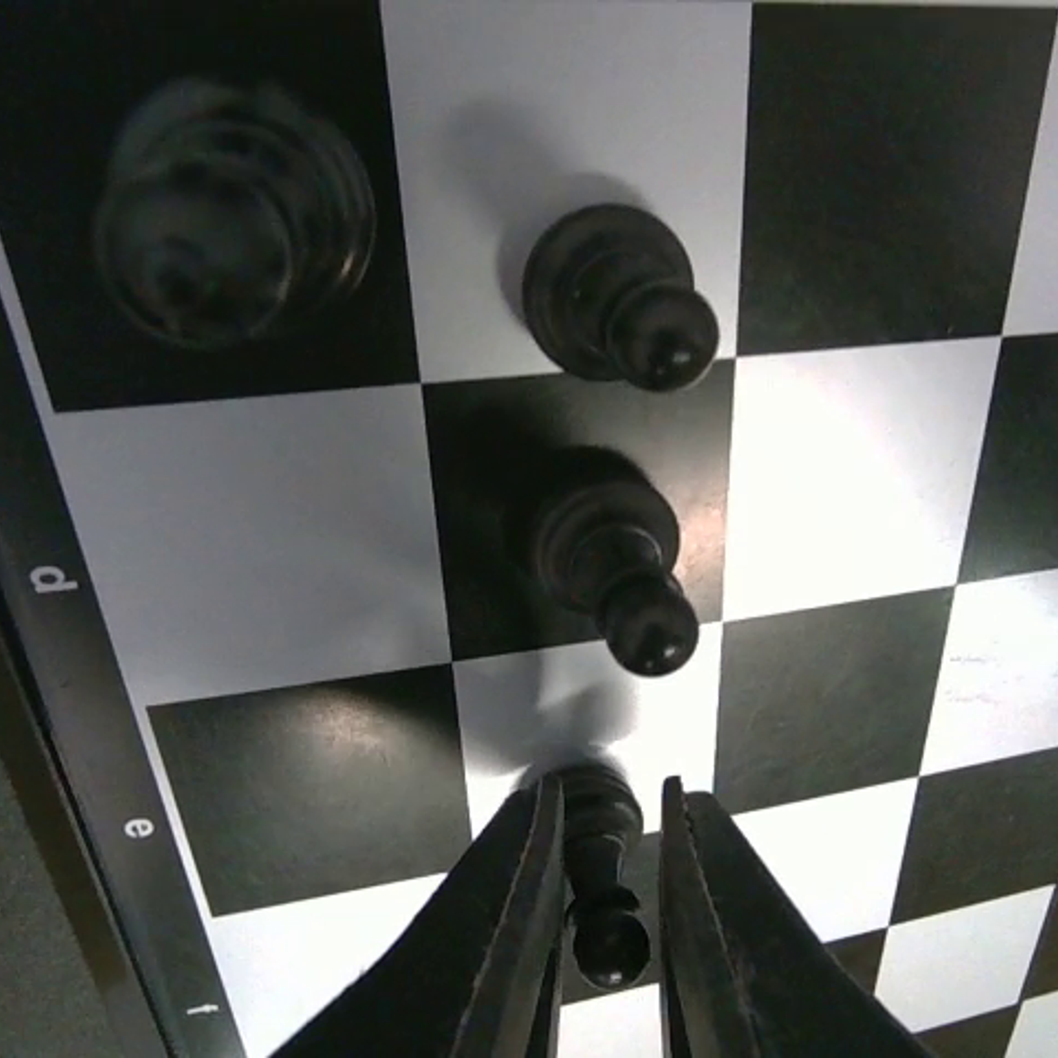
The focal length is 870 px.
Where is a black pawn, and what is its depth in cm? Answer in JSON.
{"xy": [602, 821], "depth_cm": 10.0}
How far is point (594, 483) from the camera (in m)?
0.087
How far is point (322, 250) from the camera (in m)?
0.067
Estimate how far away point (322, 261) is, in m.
0.068
